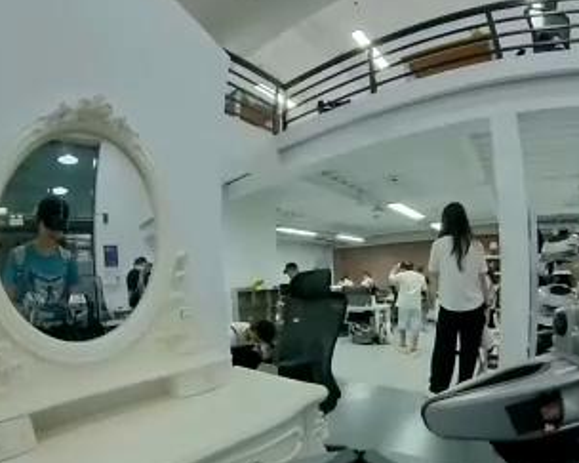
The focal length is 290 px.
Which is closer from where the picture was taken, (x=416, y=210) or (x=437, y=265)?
(x=437, y=265)

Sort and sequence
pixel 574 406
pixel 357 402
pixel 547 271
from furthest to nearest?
pixel 357 402
pixel 547 271
pixel 574 406

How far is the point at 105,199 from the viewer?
815 mm

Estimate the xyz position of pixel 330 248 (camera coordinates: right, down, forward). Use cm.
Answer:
(75.5, 30.5, 540.3)

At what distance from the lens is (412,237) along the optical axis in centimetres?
460.8

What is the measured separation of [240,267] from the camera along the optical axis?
164.87 inches

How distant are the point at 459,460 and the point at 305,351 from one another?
1.115 m

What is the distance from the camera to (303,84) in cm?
376.1

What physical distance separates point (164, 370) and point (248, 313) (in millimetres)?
3375

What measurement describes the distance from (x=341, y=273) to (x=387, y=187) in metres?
1.707

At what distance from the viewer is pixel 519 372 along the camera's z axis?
134 millimetres

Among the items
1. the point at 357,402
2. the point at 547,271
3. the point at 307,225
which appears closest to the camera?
the point at 547,271

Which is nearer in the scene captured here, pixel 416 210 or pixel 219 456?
pixel 219 456

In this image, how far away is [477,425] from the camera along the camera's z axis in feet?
0.367

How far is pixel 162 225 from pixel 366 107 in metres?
2.357

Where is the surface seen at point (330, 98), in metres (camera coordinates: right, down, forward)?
(0.430, -1.593, 3.435)

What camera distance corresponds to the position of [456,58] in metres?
2.319

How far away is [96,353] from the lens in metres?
0.672

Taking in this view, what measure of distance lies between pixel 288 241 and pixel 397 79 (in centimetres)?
297.7

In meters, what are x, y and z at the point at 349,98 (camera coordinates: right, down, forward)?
(0.614, -1.522, 3.228)

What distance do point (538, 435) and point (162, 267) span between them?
93.4 cm

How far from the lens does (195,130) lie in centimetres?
104.8

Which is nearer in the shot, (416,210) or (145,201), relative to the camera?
(145,201)
